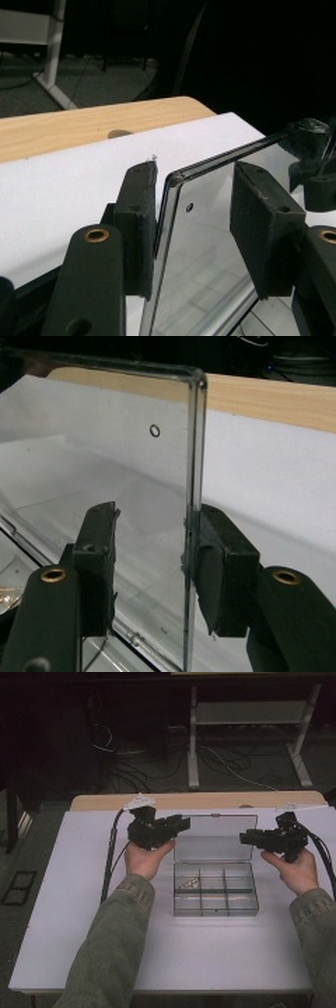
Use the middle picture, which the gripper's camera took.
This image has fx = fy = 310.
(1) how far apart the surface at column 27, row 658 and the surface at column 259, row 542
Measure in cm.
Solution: 19.7
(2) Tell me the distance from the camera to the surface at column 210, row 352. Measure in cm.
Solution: 126.1
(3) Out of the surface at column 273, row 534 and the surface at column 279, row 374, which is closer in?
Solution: surface at column 273, row 534
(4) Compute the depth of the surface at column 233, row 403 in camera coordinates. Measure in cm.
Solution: 37.1
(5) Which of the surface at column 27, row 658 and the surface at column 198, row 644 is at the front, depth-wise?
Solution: surface at column 27, row 658
